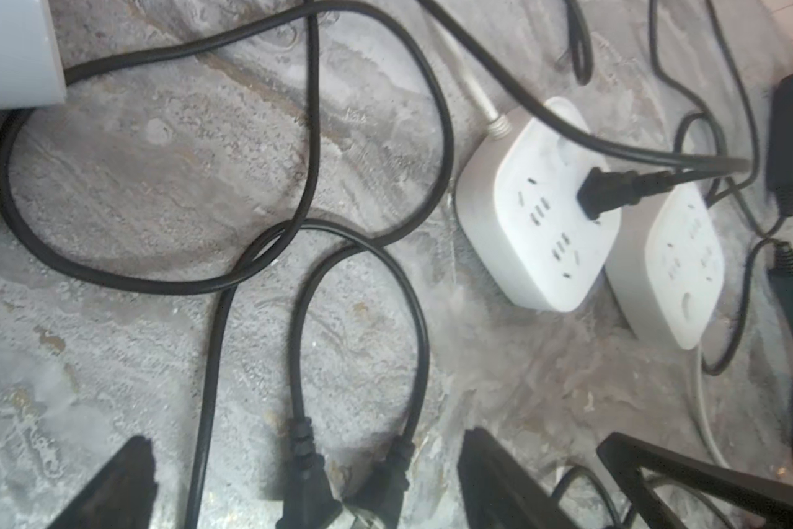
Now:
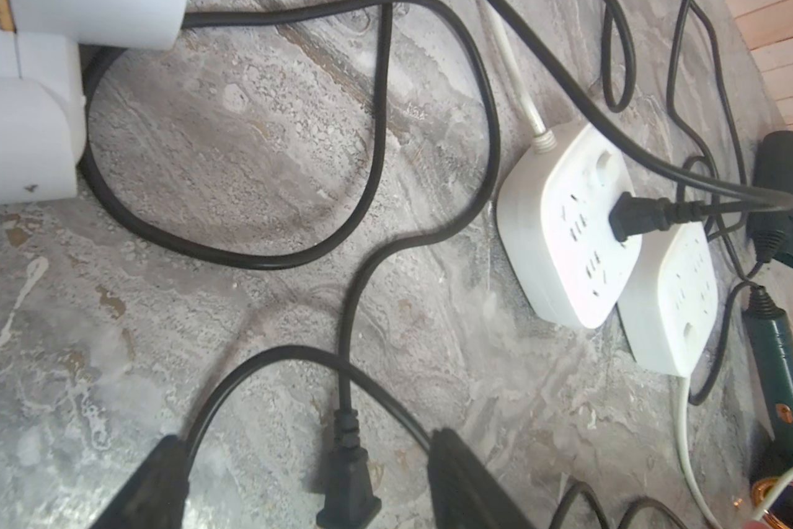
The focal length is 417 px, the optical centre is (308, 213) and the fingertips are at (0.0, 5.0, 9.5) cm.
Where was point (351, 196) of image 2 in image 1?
[290, 209]
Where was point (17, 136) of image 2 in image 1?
out of view
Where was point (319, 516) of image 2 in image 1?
[278, 524]
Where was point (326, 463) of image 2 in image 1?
[284, 471]
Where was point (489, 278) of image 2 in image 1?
[455, 271]
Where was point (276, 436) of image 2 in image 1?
[232, 449]
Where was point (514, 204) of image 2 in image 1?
[471, 195]
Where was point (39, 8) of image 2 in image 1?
out of view
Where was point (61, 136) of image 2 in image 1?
out of view
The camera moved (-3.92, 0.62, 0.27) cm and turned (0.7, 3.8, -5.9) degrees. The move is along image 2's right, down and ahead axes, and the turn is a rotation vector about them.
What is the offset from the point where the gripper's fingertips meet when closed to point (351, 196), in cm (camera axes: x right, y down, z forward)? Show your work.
Match in image 1: (290, 209)
Lens distortion: small
Without the rotation = (290, 209) rotated by (-0.7, -3.8, 5.9) degrees = (262, 211)
Parallax in x = 262 − 351 = -89 px
Pixels from centre = 262 − 308 = -46 px
Depth = (focal length × move right − pixels from centre × move ahead) / parallax = (417 × (-3.92) − (-46) × 0.27) / (-89) = (-1634.64 − (-12.42)) / (-89) = -1622.22 / (-89) = 18.2 cm
Right of the camera = (x − centre x) × depth / focal length = (351 − 308) × 18.2 / 417 = 1.9 cm
Down from the camera = (y − centre y) × depth / focal length = (196 − 213) × 18.2 / 417 = -0.7 cm
Offset = (right, down, depth) − fingertips = (1.9, -0.7, 18.2) − (0.0, 5.0, 9.5) = (1.9, -5.7, 8.7) cm
Between the fingers? no
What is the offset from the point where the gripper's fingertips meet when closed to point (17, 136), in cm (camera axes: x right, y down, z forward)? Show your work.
Match in image 1: out of view, so can't triangulate
Depth by eye ≈ 9.9 cm
Right of the camera = (x − centre x) × depth / focal length = (17 − 308) × 9.9 / 417 = -6.9 cm
Down from the camera = (y − centre y) × depth / focal length = (136 − 213) × 9.9 / 417 = -1.8 cm
Offset = (right, down, depth) − fingertips = (-6.9, -1.8, 9.9) − (0.0, 5.0, 9.5) = (-6.9, -6.8, 0.4) cm
Between the fingers? no
